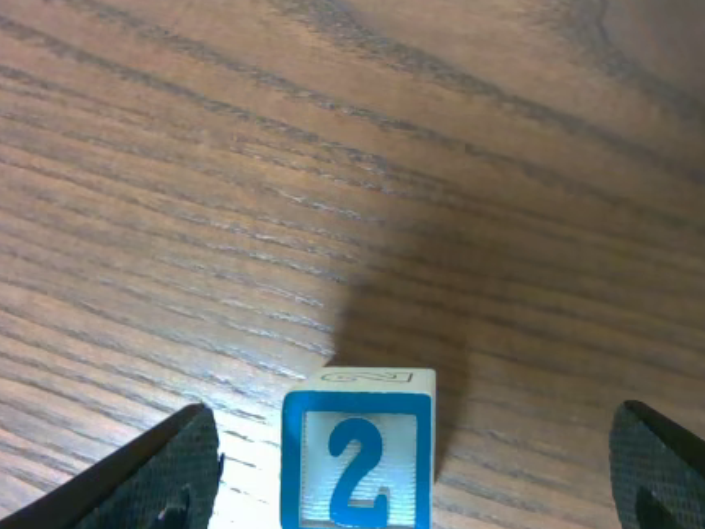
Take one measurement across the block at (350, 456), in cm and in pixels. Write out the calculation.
Real span ≈ 2.9 cm
Endpoints: (283, 456), (433, 456)
Span in pixels = 433 - 283 = 150 px
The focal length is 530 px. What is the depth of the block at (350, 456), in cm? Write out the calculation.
Distance = focal length × real span / span in pixels = 530 × 2.9 / 150 = 10.2 cm
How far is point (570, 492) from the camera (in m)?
0.127
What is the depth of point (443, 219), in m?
0.134
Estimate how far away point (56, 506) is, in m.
0.061
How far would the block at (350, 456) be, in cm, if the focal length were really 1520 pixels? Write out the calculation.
Distance = focal length × real span / span in pixels = 1520 × 2.9 / 150 = 29.4 cm
